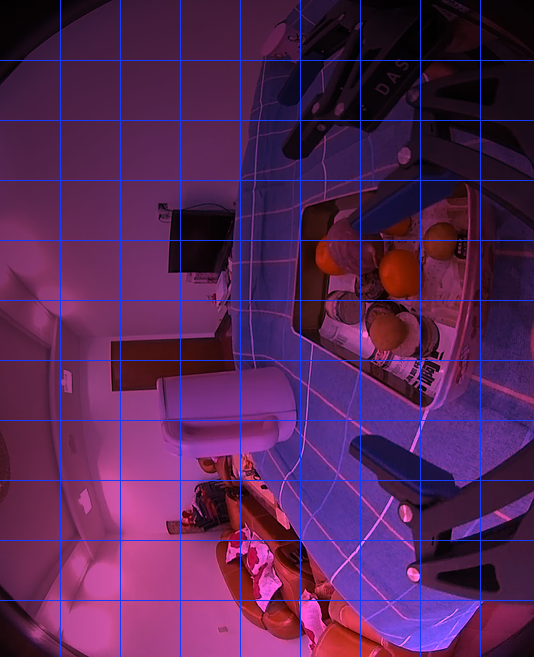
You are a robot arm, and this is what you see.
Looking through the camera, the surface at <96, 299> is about 8.0 ft away.
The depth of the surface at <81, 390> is 10.6 ft.
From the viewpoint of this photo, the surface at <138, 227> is 5.2 ft away.
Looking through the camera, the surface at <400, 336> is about 0.5 ft away.
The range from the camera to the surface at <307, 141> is 0.4 ft.
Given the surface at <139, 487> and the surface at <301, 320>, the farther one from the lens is the surface at <139, 487>.
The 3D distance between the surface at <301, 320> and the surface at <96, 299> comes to 10.3 ft.
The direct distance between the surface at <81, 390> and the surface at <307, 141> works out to 15.6 ft.
